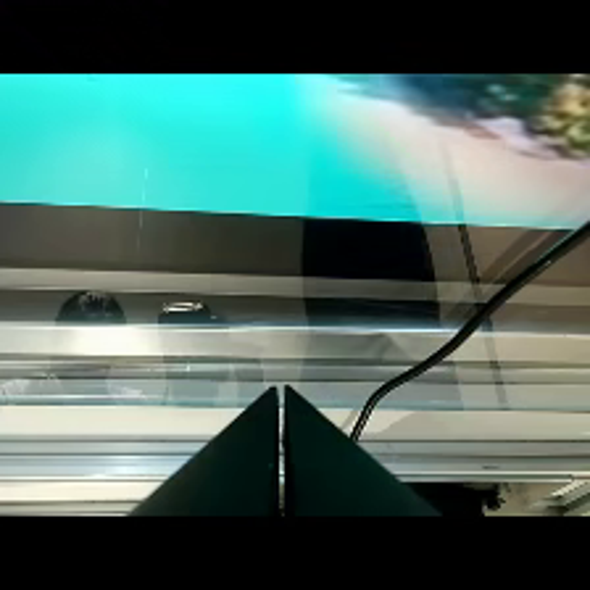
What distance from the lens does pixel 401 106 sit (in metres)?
0.23

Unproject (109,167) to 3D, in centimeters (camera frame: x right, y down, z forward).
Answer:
(-6.8, -7.5, 28.0)

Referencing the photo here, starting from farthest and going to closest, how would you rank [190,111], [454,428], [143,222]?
[454,428] > [143,222] > [190,111]

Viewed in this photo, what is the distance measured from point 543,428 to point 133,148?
1.238 ft

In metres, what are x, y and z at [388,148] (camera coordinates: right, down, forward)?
(0.057, -0.077, 0.260)

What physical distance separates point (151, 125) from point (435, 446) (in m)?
0.35

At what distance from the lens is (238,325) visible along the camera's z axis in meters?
0.41

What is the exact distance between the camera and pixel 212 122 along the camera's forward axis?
249 mm

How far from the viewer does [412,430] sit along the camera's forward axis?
1.531ft

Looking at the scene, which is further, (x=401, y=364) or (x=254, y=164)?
(x=401, y=364)

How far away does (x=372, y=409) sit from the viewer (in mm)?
432

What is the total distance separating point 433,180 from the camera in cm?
28.6

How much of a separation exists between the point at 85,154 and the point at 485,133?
0.564 feet

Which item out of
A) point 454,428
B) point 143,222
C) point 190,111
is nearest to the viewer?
point 190,111

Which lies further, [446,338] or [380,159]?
[446,338]

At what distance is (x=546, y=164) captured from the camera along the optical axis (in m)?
0.28

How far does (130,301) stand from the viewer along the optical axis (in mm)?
400

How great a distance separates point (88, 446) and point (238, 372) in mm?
130

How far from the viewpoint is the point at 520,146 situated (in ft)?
0.85

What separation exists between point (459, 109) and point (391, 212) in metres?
0.08

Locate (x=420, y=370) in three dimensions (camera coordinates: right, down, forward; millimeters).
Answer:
(114, 30, 421)

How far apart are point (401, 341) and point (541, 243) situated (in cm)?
11.3

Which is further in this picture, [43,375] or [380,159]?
[43,375]
